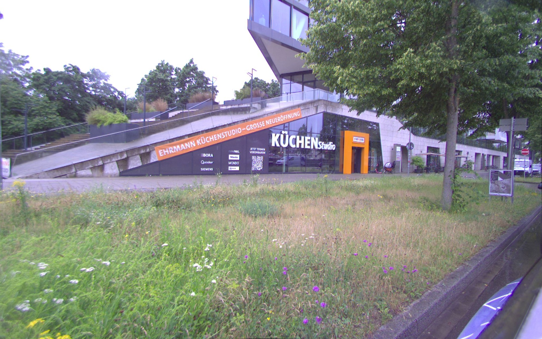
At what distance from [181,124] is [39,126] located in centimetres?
2178

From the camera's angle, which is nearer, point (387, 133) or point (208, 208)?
point (208, 208)

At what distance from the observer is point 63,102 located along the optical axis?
118ft

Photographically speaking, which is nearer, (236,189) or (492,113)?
(236,189)

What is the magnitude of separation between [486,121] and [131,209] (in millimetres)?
19550

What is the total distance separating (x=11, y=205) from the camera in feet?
14.9

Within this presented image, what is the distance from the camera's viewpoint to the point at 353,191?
10362 mm

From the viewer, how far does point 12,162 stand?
1581 centimetres

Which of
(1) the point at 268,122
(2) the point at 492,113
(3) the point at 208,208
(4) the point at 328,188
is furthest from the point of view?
(1) the point at 268,122

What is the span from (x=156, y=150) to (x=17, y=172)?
6.59 m

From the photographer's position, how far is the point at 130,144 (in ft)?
54.3

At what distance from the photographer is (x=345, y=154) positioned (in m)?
26.8

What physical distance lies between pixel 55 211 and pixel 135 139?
14.0 meters

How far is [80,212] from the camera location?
4.54 metres

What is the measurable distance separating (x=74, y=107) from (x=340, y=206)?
128 ft

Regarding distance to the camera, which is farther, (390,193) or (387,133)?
(387,133)

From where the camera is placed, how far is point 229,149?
751 inches

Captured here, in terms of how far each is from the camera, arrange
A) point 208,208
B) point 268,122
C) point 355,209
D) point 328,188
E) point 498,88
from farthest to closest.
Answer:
1. point 268,122
2. point 328,188
3. point 498,88
4. point 355,209
5. point 208,208

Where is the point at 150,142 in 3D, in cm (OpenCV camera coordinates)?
(-679, -133, 1621)

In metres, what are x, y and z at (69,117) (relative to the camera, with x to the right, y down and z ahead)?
(-24.62, -5.83, 34.85)

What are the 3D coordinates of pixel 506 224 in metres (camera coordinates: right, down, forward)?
(5.35, 1.25, 6.28)

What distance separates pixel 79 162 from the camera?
1392 centimetres

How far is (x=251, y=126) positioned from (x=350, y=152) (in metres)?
11.5
